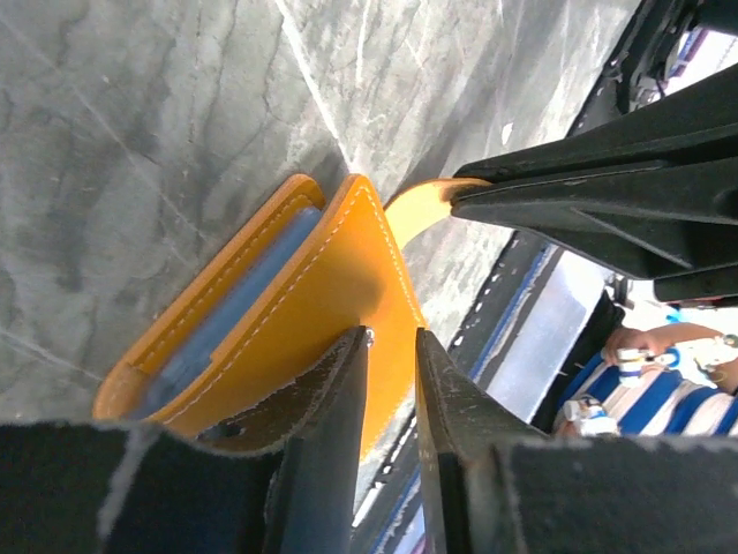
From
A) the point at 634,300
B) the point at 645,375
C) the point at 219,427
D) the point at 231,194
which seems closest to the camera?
the point at 219,427

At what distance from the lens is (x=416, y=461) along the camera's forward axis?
12.82 inches

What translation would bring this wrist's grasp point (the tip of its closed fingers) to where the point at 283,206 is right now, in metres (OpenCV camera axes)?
(-0.027, -0.035, -0.028)

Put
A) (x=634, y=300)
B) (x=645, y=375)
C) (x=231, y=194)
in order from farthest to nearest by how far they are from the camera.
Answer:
(x=645, y=375) → (x=634, y=300) → (x=231, y=194)

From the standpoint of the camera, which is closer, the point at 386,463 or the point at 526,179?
the point at 526,179

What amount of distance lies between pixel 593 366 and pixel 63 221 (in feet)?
3.834

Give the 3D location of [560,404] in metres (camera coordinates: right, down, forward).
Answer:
(0.430, 0.285, 1.077)

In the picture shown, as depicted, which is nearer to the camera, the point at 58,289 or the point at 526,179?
the point at 58,289

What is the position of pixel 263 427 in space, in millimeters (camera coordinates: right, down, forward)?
(-16, 23, 77)

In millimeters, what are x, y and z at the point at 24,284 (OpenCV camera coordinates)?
(-57, 1, 88)

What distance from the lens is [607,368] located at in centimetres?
107.1

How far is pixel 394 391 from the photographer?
188mm

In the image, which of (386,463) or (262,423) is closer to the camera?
(262,423)

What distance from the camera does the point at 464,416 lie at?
0.265 ft

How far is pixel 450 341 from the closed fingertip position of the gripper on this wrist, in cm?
13.5

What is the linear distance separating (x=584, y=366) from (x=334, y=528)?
112.9cm

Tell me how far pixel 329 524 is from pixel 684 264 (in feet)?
0.440

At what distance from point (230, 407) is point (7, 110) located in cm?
6.7

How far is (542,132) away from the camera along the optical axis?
9.31 inches

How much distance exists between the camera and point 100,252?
0.095 m

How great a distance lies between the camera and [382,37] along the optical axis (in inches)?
4.89

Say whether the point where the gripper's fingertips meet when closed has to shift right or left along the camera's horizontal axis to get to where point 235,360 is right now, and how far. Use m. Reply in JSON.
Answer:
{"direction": "left", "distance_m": 0.034}

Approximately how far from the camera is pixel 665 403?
3.304 feet

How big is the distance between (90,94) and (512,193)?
0.110 metres

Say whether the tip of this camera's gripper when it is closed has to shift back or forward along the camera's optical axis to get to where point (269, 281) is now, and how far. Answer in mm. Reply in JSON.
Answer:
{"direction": "back", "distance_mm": 26}

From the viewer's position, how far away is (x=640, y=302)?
0.963 meters

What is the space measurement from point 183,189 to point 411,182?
0.273 feet
